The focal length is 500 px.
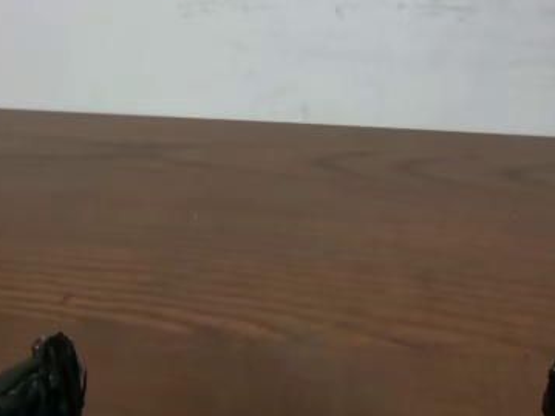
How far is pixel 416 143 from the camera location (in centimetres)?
57.0

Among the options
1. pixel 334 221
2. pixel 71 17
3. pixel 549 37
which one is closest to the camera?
pixel 334 221

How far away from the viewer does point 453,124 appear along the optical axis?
591 mm

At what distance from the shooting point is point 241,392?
29.1 centimetres

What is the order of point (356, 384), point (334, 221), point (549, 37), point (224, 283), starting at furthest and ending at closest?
point (549, 37), point (334, 221), point (224, 283), point (356, 384)

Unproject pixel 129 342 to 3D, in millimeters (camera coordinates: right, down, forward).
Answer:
(-93, 85, 325)

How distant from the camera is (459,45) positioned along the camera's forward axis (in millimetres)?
544

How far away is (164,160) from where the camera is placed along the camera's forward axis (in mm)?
542

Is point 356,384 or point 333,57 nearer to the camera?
point 356,384

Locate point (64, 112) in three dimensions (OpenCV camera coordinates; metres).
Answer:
(-0.272, -0.123, 0.663)

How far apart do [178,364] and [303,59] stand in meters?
0.390

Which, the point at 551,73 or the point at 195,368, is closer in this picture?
the point at 195,368

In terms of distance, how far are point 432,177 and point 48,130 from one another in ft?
1.465

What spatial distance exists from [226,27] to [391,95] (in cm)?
20.6

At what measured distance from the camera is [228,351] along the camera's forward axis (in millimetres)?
316

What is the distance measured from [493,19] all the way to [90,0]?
0.450 meters

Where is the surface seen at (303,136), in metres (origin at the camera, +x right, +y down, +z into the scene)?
(0.032, -0.083, 0.587)

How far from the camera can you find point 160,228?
433mm

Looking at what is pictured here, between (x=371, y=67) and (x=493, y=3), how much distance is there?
14.5cm

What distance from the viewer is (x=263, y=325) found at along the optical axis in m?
0.334

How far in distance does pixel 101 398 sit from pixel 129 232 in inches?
6.51

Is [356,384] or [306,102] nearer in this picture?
[356,384]

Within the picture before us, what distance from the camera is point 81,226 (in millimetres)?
438
